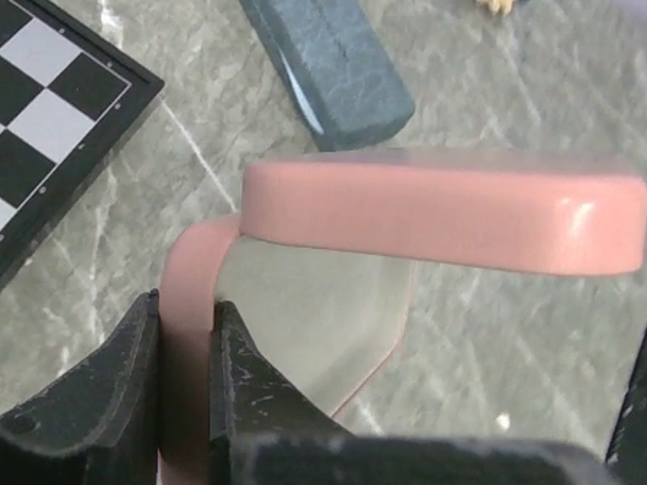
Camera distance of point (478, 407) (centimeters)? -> 41.2
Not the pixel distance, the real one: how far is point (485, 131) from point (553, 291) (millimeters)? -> 129
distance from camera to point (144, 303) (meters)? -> 0.132
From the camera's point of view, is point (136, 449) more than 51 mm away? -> yep
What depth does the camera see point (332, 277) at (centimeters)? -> 17.1
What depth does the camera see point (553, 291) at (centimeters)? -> 47.2
